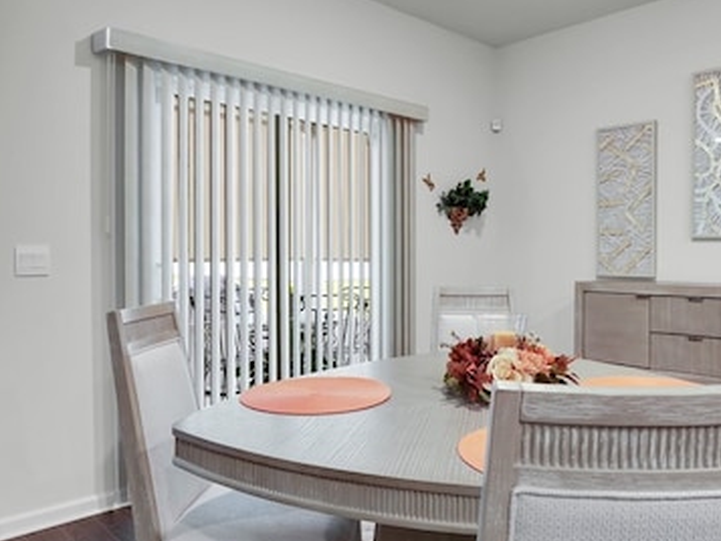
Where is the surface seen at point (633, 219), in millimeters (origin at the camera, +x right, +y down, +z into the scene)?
(1754, -333, 3841)

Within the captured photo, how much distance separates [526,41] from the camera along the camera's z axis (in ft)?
14.7

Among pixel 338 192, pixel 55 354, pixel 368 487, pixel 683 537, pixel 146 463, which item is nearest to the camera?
pixel 683 537

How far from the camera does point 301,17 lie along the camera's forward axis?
3.49m

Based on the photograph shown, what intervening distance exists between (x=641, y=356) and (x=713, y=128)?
1407mm

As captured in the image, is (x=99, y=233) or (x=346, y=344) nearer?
(x=99, y=233)

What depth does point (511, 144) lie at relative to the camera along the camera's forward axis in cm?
457

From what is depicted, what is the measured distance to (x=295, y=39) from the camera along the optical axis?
3.46 meters

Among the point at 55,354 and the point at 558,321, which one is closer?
the point at 55,354

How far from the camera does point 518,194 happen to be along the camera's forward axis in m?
4.53

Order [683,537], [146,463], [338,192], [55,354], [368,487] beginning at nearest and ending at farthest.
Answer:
[683,537]
[368,487]
[146,463]
[55,354]
[338,192]

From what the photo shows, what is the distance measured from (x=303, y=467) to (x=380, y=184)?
296cm

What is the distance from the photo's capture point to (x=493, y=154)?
15.4 feet

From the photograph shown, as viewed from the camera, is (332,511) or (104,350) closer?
(332,511)

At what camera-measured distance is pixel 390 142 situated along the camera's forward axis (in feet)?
13.0

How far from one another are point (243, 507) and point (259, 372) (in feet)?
5.51

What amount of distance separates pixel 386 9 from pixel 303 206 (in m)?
1.49

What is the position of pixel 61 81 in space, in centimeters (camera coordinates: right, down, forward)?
(-125, -80, 266)

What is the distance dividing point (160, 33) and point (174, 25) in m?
0.09

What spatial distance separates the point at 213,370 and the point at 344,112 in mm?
1689

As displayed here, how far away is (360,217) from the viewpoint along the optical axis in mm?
3817

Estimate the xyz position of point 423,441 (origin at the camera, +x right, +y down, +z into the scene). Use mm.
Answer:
(129, 344, 1247)

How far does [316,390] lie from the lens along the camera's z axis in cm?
169
